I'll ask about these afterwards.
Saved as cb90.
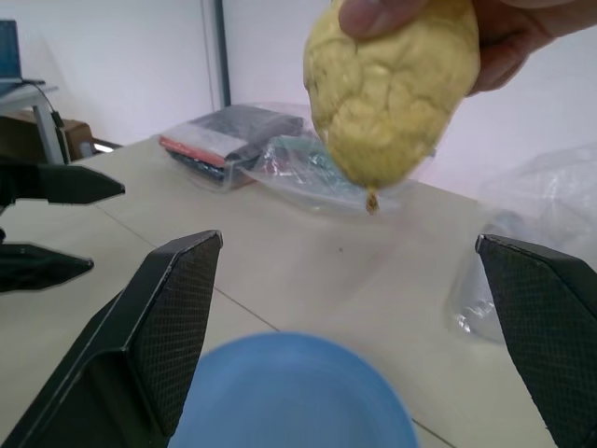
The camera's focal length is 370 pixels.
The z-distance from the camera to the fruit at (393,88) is 11.9 cm.
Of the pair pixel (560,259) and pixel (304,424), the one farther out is pixel (304,424).
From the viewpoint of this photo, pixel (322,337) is 35.3 cm away.
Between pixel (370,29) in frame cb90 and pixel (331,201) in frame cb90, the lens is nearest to pixel (370,29) in frame cb90.
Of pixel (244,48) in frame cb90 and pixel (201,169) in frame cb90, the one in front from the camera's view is pixel (201,169) in frame cb90.
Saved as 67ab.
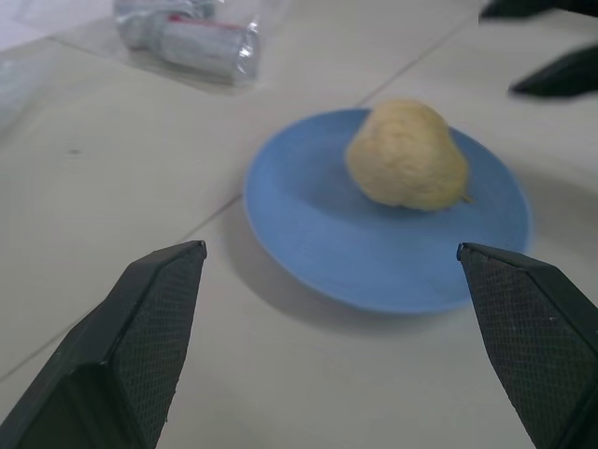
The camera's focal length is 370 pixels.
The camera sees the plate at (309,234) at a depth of 23.8 cm.
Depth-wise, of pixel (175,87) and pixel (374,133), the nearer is pixel (374,133).
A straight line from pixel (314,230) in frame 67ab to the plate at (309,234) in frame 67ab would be 0.5 cm long.
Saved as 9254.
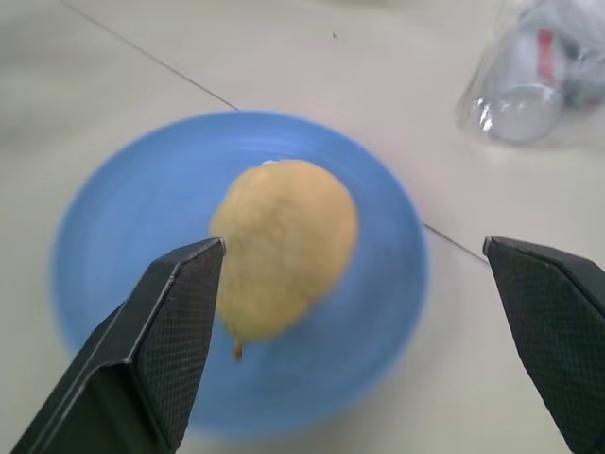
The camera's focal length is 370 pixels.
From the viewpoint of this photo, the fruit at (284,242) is 16.7 cm away.
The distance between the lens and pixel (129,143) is 23.2 cm.
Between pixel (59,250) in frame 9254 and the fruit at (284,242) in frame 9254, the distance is 11.7 cm.
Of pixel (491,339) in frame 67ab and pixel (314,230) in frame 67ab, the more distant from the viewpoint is pixel (314,230) in frame 67ab.
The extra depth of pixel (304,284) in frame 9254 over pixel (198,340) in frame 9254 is 8.8 cm.
